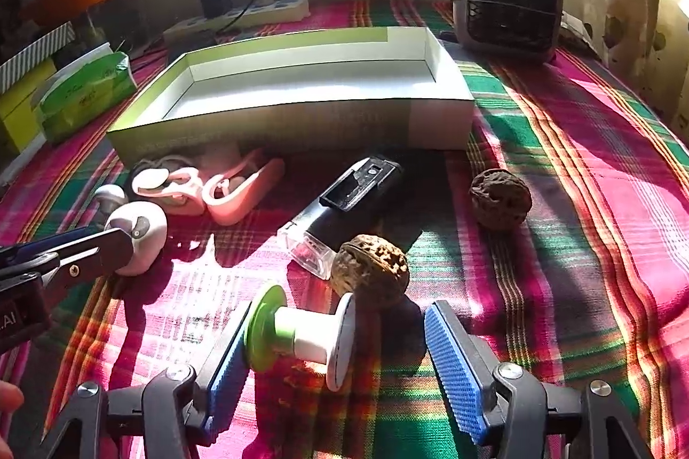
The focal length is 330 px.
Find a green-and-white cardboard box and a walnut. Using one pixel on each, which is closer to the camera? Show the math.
Green-and-white cardboard box: at (362, 86), depth: about 24.9 cm
Walnut: at (370, 269), depth: about 11.8 cm
Depths: 11.8 < 24.9
Closer: walnut
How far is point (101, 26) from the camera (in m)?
0.403
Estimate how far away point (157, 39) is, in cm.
51.9
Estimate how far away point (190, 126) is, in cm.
17.9
